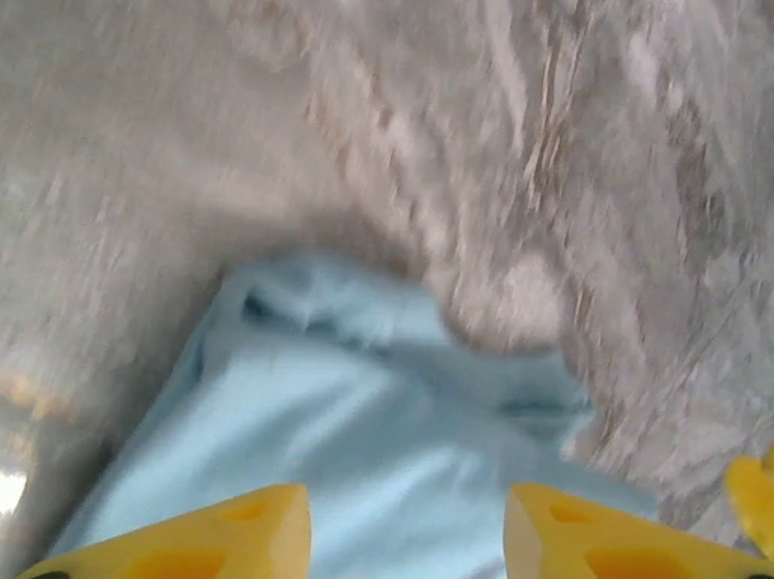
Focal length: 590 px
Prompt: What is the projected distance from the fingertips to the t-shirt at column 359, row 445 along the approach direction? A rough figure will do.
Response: 7 centimetres

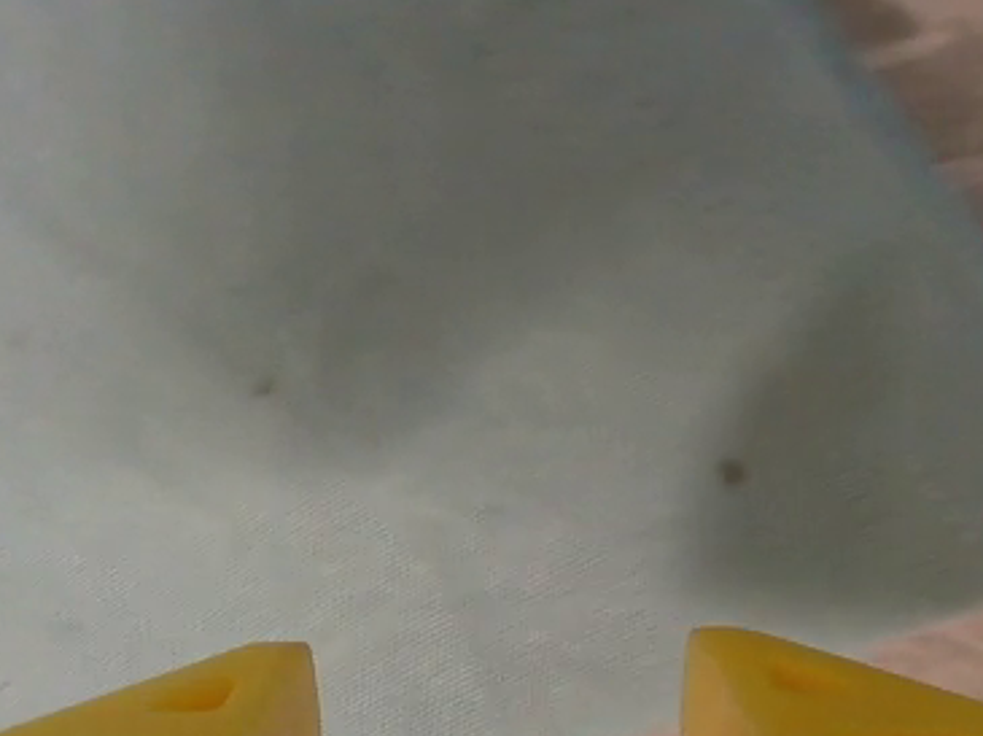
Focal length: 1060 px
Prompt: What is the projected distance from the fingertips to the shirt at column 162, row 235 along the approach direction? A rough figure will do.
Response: 3 centimetres

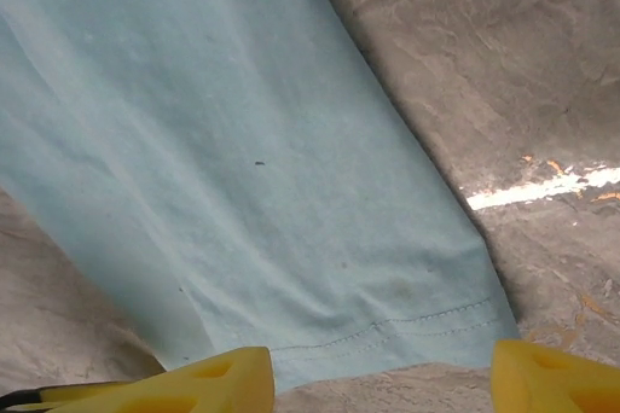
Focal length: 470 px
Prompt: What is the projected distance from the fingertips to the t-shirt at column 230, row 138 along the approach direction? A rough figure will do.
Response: 9 centimetres

